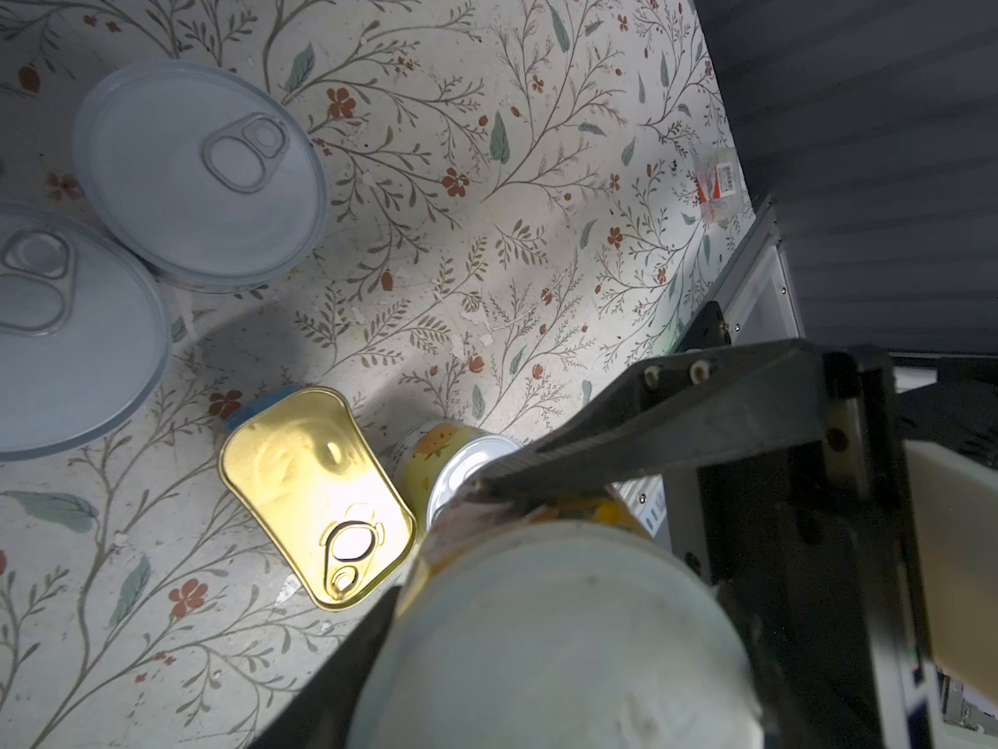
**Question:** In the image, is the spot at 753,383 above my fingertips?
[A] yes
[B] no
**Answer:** [A]

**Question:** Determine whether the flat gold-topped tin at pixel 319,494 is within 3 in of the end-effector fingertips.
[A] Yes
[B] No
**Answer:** [B]

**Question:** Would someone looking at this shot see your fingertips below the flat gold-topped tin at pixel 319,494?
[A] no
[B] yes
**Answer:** [B]

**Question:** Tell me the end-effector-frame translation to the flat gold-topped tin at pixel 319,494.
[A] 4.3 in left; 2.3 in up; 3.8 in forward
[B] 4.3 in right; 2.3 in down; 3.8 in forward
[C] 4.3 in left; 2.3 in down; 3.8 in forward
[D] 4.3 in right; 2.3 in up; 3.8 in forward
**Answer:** [C]

